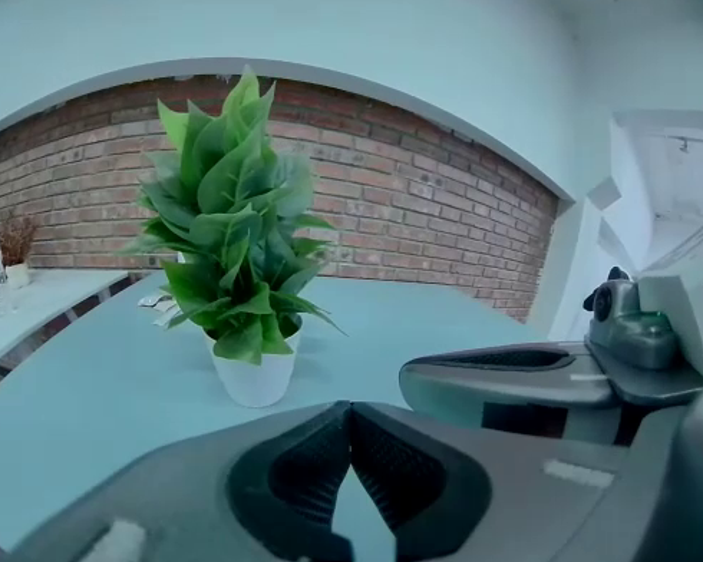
### Estimate how far from the lens the surface at (393,284) is. Report lengths in meters.
Measured from the camera, the surface at (393,284) is 0.821 m away.

### Work out which of the surface at (428,281) and the surface at (409,308) is closer to the camera.
Comparing the surface at (428,281) and the surface at (409,308), the smaller distance from the camera belongs to the surface at (409,308).

### Say whether the surface at (416,258) is located less than 2 m from the camera that shot this. Return a boolean.
true

